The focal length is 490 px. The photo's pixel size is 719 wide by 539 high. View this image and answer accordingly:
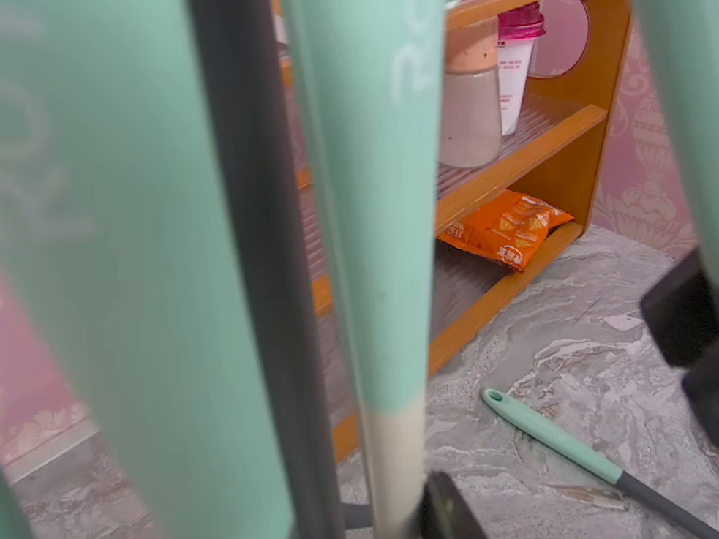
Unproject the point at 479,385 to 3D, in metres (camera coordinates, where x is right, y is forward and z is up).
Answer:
(0.106, 0.451, -0.094)

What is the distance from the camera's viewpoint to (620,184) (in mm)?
655

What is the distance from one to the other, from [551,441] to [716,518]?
4.30 inches

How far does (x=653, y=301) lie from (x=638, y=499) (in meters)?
0.347

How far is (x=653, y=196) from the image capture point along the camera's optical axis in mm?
632

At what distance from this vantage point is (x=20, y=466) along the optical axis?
1.369 ft

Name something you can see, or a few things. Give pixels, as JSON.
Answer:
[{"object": "pole", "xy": [249, 242]}]

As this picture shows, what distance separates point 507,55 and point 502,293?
0.712 ft

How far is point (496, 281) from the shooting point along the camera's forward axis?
0.552 m

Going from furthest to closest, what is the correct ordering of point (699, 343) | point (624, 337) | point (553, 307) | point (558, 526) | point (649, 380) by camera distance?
point (553, 307) > point (624, 337) > point (649, 380) > point (558, 526) > point (699, 343)

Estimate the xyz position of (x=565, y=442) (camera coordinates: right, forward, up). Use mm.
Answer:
(156, 393, -121)

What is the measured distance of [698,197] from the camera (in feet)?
0.205

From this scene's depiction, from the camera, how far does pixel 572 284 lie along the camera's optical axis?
54.6 centimetres

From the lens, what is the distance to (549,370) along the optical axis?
46.1 cm

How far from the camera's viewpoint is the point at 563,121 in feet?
1.584

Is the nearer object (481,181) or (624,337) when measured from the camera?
(481,181)

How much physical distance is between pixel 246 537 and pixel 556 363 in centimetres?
45.8

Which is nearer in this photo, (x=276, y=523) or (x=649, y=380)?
(x=276, y=523)
